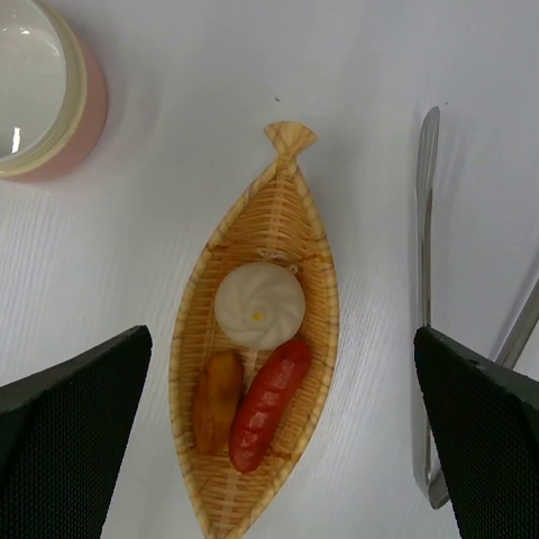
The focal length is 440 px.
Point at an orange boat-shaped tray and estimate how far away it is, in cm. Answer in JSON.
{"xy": [305, 213], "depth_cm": 28.1}
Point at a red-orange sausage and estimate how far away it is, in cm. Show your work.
Pixel: (266, 404)
Edge pixels: (235, 465), (299, 339)
Span in the image = sqrt((299 - 235)^2 + (465 - 339)^2) = 141 px
True span ≈ 9.3 cm
Distance = focal length * true span / span in the image = 440 * 9.3 / 141 = 29.0 cm
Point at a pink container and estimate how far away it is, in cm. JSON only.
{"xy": [89, 107], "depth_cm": 27.8}
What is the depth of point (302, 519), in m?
0.324
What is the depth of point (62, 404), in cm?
9.0
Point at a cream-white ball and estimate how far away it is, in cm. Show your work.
Pixel: (257, 305)
Edge pixels: (215, 307), (304, 307)
Span in the image = 304 - 215 = 89 px
True span ≈ 5.9 cm
Distance = focal length * true span / span in the image = 440 * 5.9 / 89 = 29.2 cm
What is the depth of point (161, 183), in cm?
31.3
